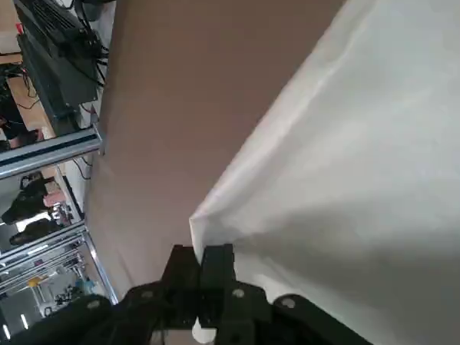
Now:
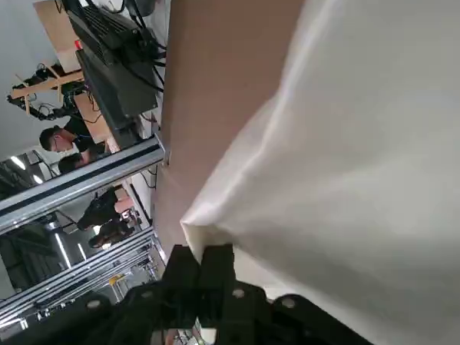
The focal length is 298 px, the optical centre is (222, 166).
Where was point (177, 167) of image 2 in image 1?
[114, 158]
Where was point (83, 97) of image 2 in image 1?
[18, 81]
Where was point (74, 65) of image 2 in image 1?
[12, 48]
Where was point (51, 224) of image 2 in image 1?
out of view
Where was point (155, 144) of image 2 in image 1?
[93, 134]
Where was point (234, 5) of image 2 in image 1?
[159, 32]
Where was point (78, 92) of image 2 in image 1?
[12, 75]
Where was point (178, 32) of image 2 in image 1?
[119, 40]
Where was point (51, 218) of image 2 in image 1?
out of view
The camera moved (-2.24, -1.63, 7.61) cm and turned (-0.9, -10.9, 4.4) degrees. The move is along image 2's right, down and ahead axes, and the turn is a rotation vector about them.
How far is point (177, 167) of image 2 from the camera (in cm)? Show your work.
In image 1: (114, 158)
Lens distortion: small
Without the rotation = (114, 158) rotated by (0.9, 10.9, -4.4) degrees = (174, 160)
Shift in y = 160 - 167 = -7 px, too small to triangulate
Estimated depth ≈ 52.2 cm
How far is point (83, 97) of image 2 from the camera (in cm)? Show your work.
In image 1: (18, 81)
Lens distortion: small
Without the rotation = (18, 81) rotated by (0.9, 10.9, -4.4) degrees = (87, 97)
Shift in x = 87 - 83 = 4 px, too small to triangulate
Estimated depth ≈ 149.4 cm
